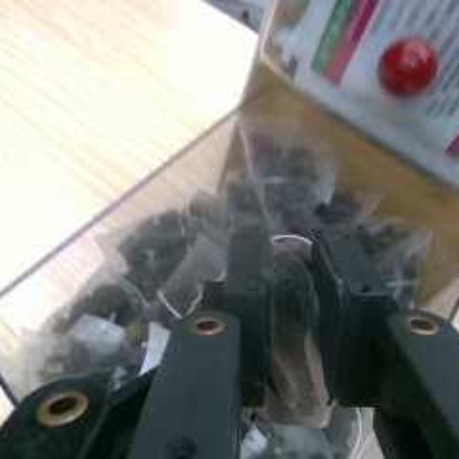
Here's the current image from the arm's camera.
What gripper opening do I need for the small red knob? 16 mm
